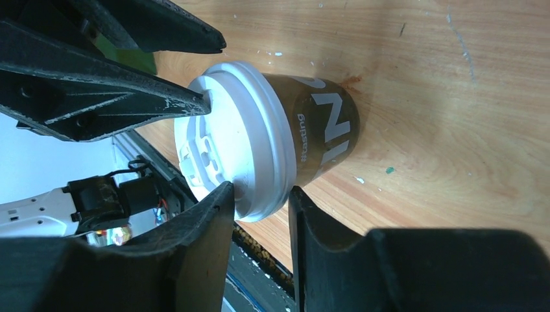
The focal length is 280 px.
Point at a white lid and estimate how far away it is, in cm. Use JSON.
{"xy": [233, 142], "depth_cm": 13.1}
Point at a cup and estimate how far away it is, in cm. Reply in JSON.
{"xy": [275, 134], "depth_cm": 12.0}
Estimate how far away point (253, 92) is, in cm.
12.4
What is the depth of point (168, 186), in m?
0.49
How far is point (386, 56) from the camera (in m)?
0.17
